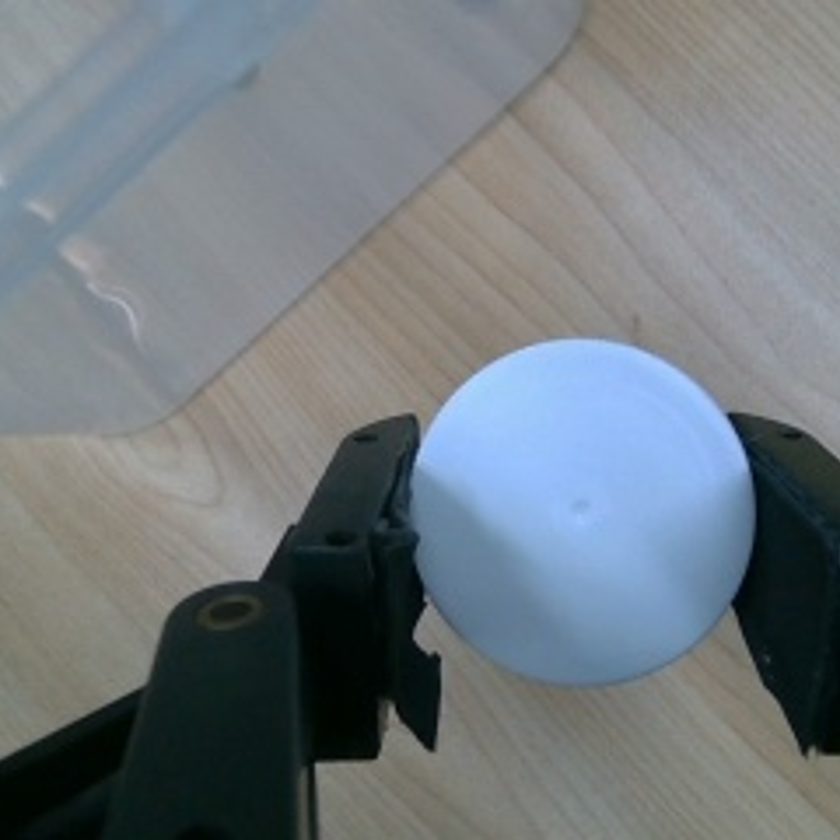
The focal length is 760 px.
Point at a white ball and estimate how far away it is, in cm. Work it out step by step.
Pixel: (582, 509)
Edge pixels: (584, 341), (584, 684)
Size in pixels = 684 - 341 = 343 px
Actual size ≈ 4.0 cm
Distance from the camera = focal length * actual size / size in pixels = 760 * 4.0 / 343 = 8.9 cm
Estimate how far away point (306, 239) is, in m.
0.18
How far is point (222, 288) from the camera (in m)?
0.18
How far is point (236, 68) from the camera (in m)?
0.09
